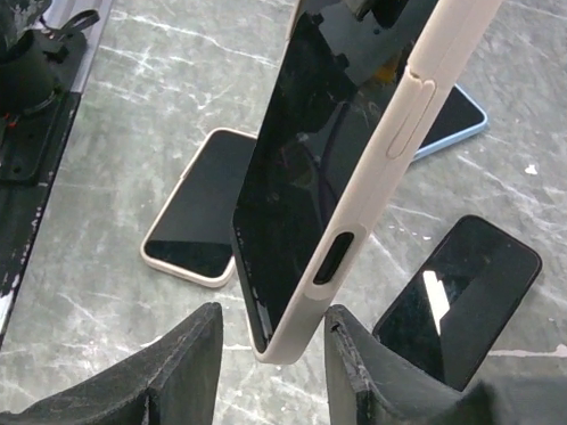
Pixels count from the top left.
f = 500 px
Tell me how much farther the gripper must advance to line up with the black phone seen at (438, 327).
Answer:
About 11.3 cm
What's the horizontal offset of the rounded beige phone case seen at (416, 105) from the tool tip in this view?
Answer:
Right 3.0 cm
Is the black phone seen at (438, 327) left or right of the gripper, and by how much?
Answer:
Right 11.4 cm
